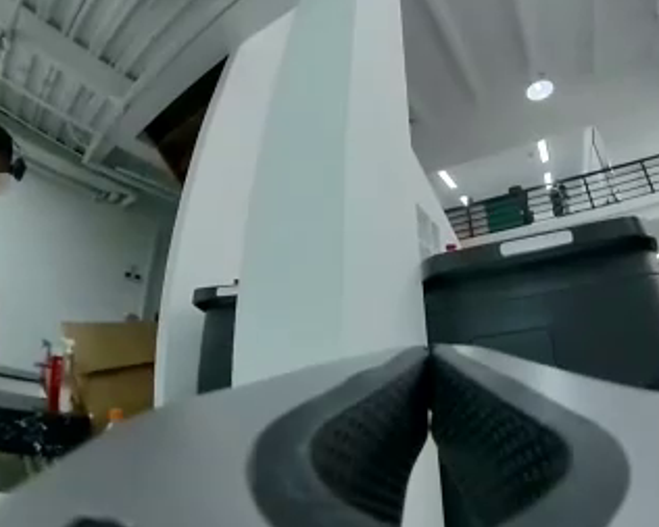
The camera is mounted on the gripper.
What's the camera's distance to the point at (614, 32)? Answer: 3124 mm.
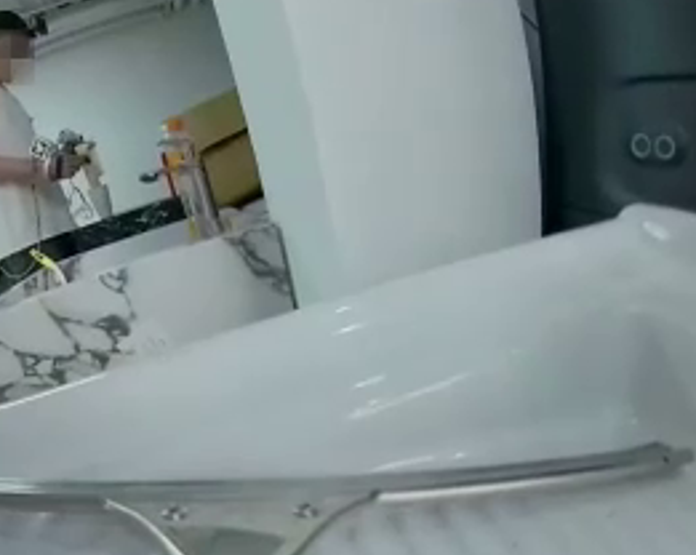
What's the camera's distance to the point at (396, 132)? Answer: 352 mm.
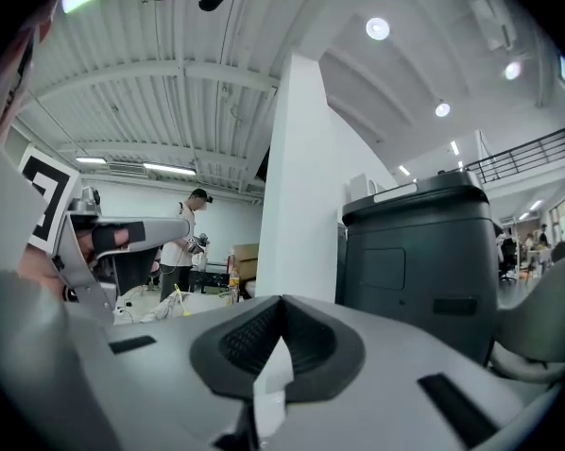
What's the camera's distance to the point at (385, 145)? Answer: 4766 mm.
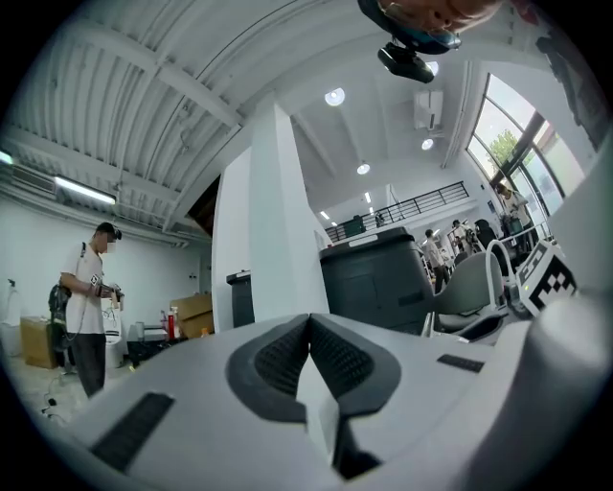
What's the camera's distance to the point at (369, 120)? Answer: 3980 mm.
